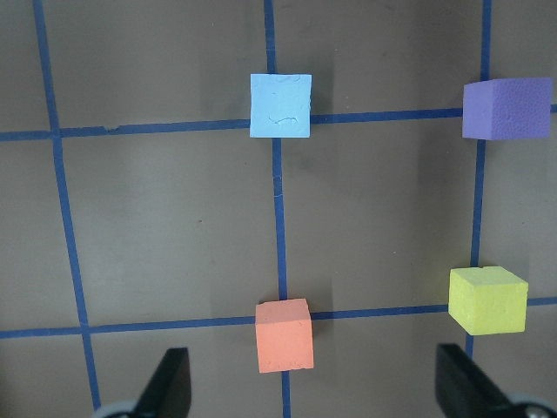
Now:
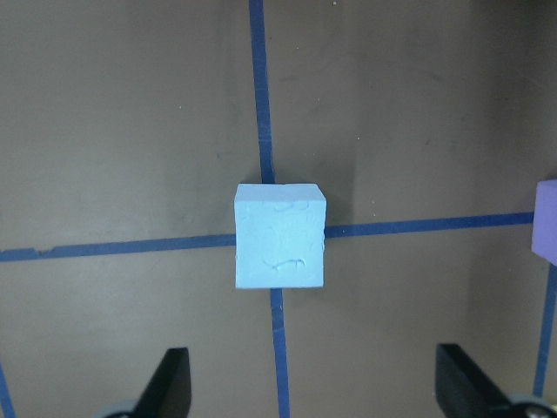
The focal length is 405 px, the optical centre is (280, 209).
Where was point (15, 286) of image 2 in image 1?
[88, 156]
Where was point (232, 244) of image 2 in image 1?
[247, 125]
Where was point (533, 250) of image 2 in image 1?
[463, 136]
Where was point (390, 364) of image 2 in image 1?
[361, 227]
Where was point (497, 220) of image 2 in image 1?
[436, 114]
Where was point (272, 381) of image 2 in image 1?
[273, 238]
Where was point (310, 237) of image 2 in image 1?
[300, 101]
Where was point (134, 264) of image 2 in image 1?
[175, 140]
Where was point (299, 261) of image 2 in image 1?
[293, 118]
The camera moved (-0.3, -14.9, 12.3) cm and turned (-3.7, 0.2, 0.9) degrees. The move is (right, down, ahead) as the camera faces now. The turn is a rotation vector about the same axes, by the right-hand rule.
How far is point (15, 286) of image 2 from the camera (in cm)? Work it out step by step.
Same point in image 1: (88, 156)
Lens distortion: small
Corrected for the turn = (88, 156) rotated by (3.7, -0.2, -0.9) degrees = (83, 132)
Shift in y = 132 - 286 = -154 px
Pixels from centre = 132 - 209 = -77 px
Depth = (focal length * move down - pixels from centre * move ahead) / shift = (405 * (-14.9) - (-77) * 12.3) / (-154) = (-6034.5 - (-947.1)) / (-154) = -5087.4 / (-154) = 33.0 cm
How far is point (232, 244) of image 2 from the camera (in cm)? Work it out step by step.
Same point in image 1: (247, 125)
Lens distortion: small
Corrected for the turn = (247, 125) rotated by (3.7, -0.2, -0.9) degrees = (244, 98)
Shift in y = 98 - 244 = -146 px
Pixels from centre = 98 - 209 = -111 px
Depth = (focal length * move down - pixels from centre * move ahead) / shift = (405 * (-14.9) - (-111) * 12.3) / (-146) = (-6034.5 - (-1365.3)) / (-146) = -4669.2 / (-146) = 32.0 cm
